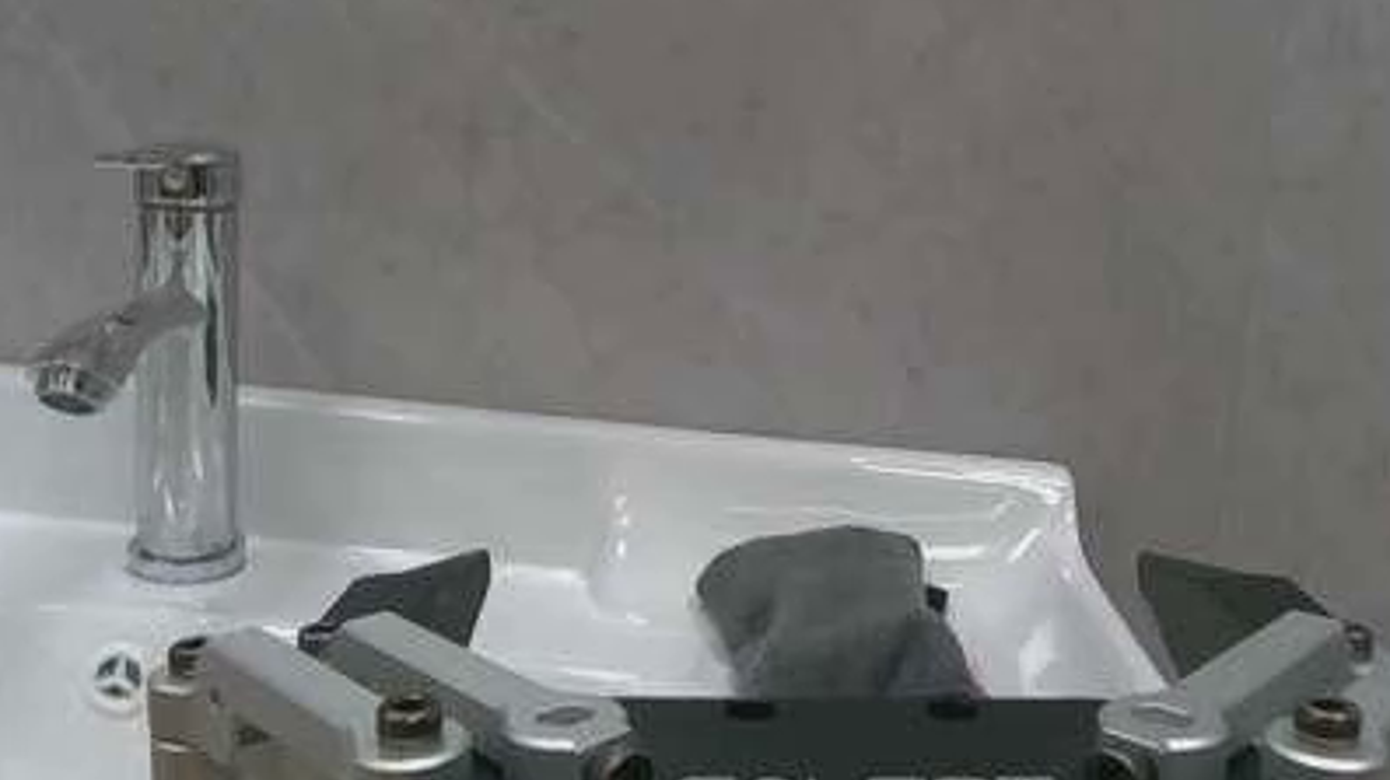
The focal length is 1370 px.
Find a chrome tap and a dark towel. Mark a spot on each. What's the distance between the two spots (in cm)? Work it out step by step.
Chrome tap: pixel (180, 358), depth ≈ 56.6 cm
Dark towel: pixel (831, 620), depth ≈ 50.2 cm
Offset across the image ≈ 28.3 cm
Depth offset = 56.6 − 50.2 = 6.4 cm
Straight-line distance = √(offset across the image² + depth offset²) = √(28.3² + 6.4²) = 29.0 cm
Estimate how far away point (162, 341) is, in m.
0.56
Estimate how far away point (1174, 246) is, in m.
0.65
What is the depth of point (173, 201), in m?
0.55
